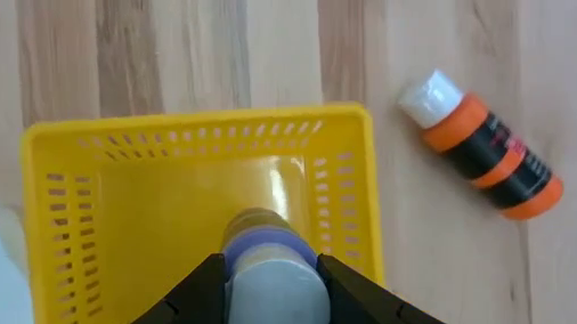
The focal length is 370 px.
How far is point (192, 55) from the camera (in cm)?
21.7
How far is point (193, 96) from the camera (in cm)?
21.7
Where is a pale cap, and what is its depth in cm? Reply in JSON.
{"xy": [276, 314], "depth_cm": 8.9}
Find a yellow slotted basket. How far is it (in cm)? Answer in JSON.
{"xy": [66, 171], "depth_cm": 17.8}
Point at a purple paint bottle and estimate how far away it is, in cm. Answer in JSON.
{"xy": [265, 244], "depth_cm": 10.4}
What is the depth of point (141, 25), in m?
0.21
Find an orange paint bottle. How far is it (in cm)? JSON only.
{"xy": [481, 142], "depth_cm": 20.0}
